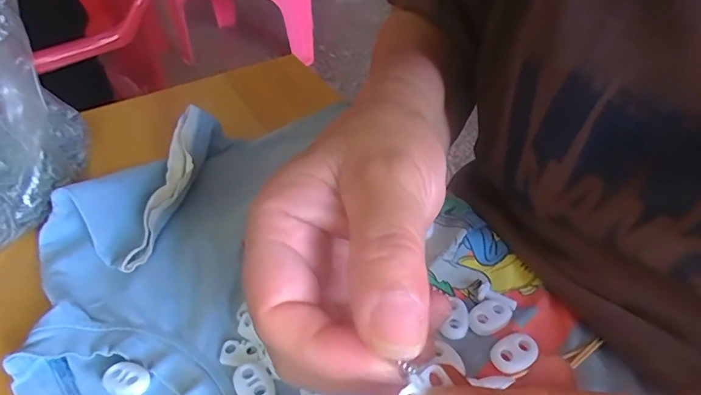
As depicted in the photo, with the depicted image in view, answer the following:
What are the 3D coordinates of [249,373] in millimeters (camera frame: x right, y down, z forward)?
(-45, 79, 208)

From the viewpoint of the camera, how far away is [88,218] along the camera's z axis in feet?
0.87

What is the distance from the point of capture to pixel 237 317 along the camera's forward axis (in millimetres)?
236

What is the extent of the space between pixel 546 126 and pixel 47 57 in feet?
2.10

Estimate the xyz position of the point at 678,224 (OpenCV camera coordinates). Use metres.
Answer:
(0.125, 0.010, 0.177)

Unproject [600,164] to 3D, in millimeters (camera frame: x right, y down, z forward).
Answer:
(108, -14, 201)

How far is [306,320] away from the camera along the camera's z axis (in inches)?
5.23

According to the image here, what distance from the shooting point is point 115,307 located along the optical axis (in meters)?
0.24

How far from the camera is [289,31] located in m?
1.51

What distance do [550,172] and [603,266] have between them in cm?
4.7

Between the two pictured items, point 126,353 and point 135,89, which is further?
point 135,89

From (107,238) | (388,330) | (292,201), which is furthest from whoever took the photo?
(107,238)

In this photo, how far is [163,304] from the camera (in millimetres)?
242

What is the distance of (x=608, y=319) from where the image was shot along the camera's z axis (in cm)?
21.5

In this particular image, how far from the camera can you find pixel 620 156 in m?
0.19

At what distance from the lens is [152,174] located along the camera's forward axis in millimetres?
306

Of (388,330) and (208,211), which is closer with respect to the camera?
(388,330)

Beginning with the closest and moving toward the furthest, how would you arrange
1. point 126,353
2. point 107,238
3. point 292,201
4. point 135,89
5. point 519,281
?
point 292,201 < point 126,353 < point 519,281 < point 107,238 < point 135,89

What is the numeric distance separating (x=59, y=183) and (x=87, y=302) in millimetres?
100

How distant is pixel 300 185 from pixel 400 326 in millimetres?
57

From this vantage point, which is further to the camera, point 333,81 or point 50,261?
point 333,81

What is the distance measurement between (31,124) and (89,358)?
0.15m

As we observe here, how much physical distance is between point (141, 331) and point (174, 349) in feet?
0.07
